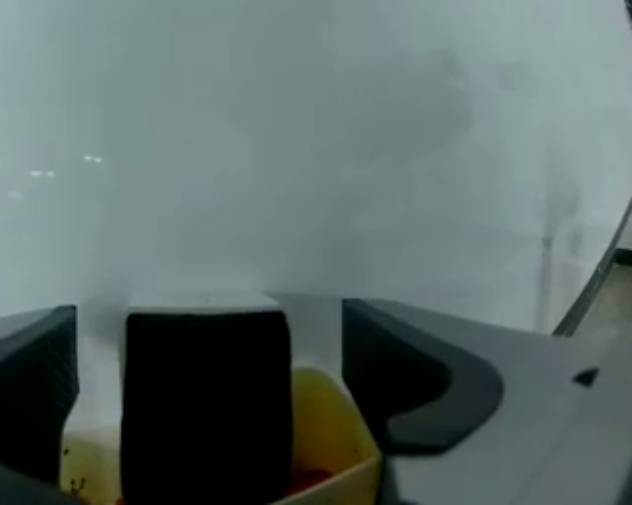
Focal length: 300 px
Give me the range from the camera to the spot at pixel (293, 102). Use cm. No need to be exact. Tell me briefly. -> Somewhere near 11 cm.
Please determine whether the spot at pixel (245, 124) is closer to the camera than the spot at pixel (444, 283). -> Yes
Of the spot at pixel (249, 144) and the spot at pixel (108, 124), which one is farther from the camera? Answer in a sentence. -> I'd go with the spot at pixel (249, 144).
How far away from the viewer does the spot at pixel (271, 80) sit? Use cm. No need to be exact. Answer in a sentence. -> The camera is 10 cm from the spot at pixel (271, 80).
